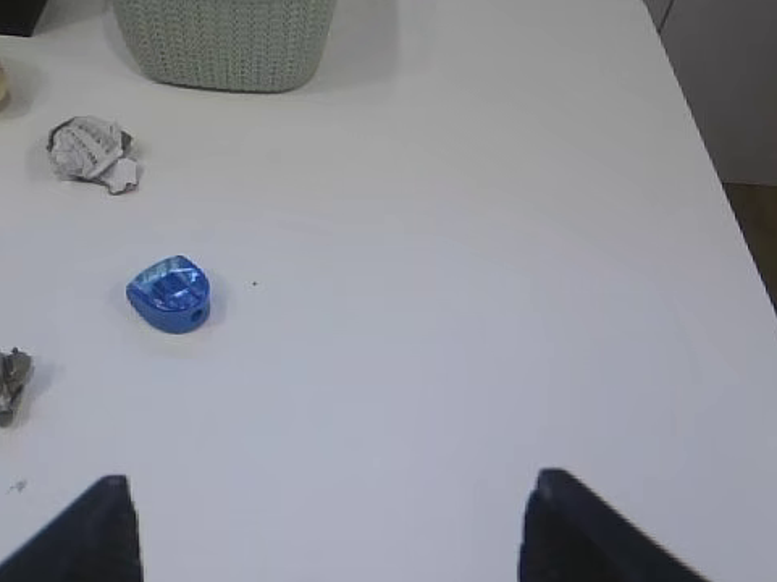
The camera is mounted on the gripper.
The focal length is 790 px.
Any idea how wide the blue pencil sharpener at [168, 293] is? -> Roughly 0.041 meters
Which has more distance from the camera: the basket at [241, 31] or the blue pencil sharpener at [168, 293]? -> The basket
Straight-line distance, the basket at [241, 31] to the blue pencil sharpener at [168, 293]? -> Roughly 0.189 meters
